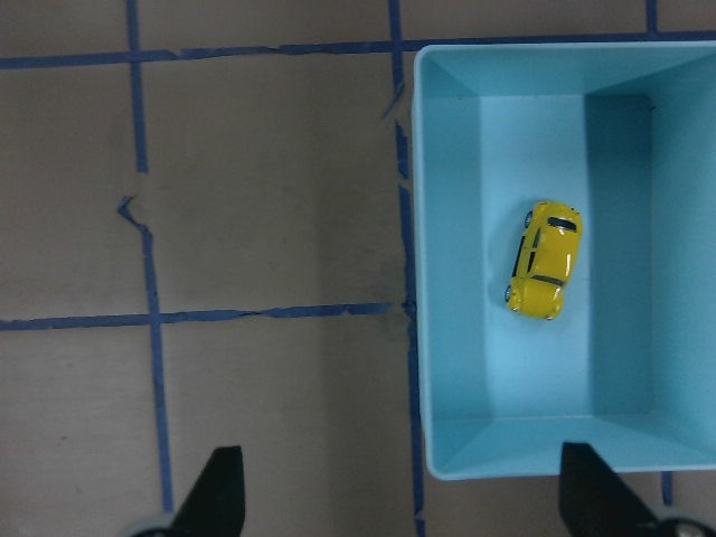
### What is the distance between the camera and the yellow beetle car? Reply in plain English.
It's 44.1 centimeters away.

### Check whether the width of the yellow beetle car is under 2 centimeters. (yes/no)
No

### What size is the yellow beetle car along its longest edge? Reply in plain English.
I'd put the yellow beetle car at 10.3 centimeters.

